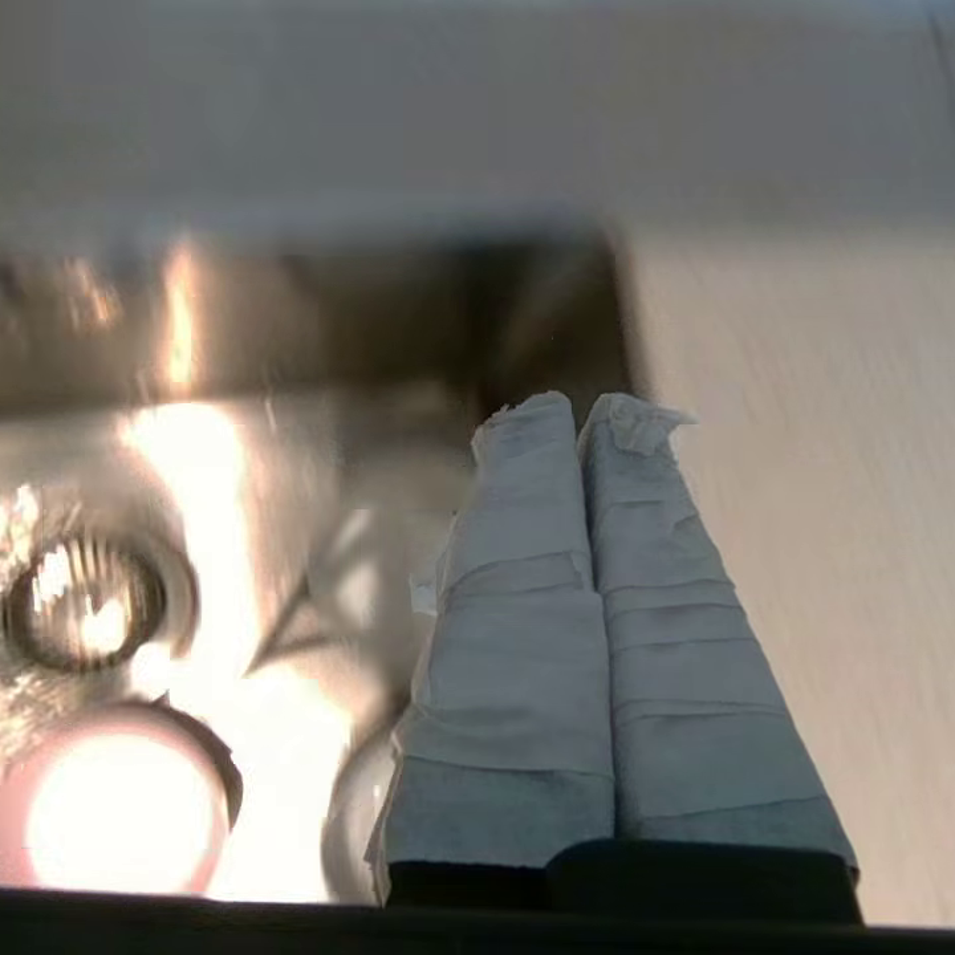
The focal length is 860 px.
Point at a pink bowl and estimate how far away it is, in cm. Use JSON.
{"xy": [97, 811], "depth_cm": 48.1}
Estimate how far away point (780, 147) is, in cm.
37.0
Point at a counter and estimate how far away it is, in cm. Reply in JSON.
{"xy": [833, 598], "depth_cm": 35.0}
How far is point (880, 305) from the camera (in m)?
0.371
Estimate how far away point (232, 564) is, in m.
0.518
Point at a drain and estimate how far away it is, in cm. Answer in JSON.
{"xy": [84, 602], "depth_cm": 49.8}
